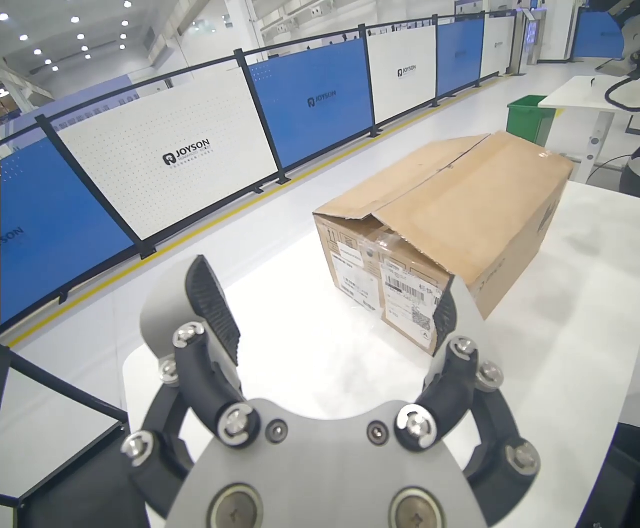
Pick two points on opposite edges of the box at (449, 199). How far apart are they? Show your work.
Actual size: about 34.7 cm
Endpoints: (367, 309), (501, 132)
Size in pixels = sqrt((501 - 367)^2 + (309 - 132)^2) = 222 px
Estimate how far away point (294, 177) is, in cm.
263.8
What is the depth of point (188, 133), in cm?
194.8
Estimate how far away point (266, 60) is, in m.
2.043
